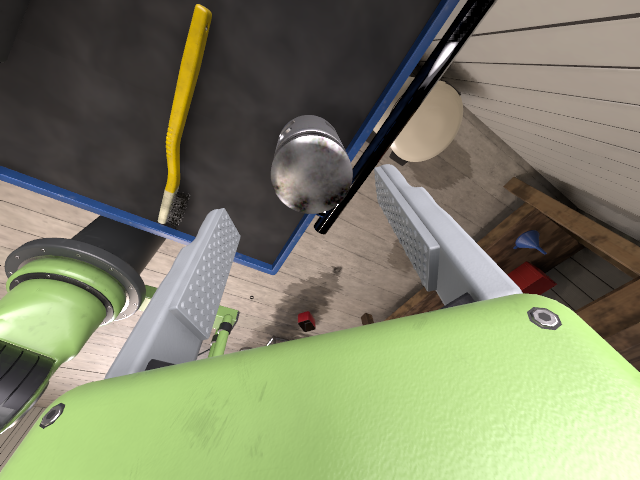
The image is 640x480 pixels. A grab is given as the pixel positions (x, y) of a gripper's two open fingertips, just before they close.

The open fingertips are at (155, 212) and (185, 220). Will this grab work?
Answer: No

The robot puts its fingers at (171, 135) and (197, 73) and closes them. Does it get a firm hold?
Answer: No

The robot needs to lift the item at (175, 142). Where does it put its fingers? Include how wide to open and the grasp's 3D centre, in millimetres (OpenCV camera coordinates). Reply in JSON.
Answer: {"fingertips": [[157, 127], [195, 142]], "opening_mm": 33, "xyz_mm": [-133, -98, 225]}

